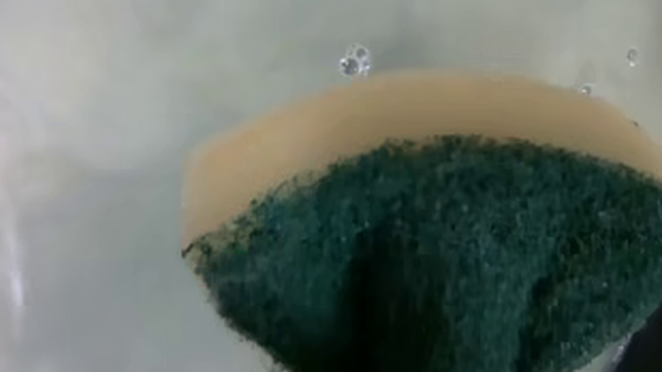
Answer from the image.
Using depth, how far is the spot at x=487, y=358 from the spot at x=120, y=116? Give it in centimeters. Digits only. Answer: 7.9
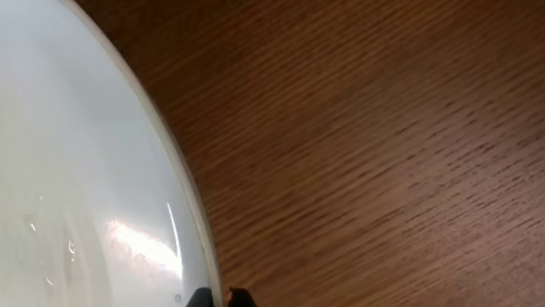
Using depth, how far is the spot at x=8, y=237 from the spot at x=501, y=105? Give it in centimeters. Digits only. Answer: 17.6
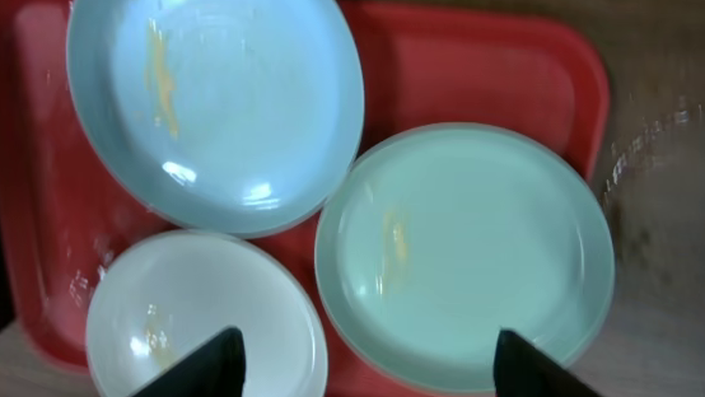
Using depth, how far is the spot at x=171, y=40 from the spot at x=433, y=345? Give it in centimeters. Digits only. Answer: 27.5
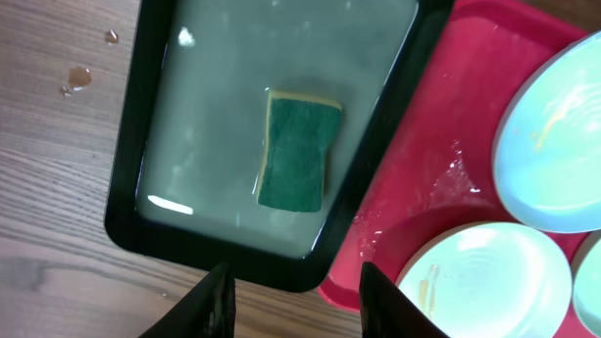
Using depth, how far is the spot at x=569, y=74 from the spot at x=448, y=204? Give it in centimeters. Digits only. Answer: 13.8
